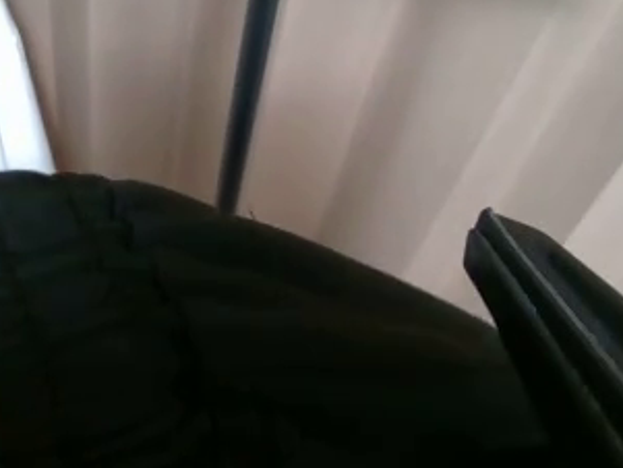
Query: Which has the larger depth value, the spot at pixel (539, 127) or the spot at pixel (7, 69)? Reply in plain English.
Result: The spot at pixel (539, 127) is further.
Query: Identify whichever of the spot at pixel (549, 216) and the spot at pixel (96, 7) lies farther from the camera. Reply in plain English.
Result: The spot at pixel (549, 216), it's more distant.
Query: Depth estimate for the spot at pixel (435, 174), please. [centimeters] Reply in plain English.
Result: Around 85.3 cm.
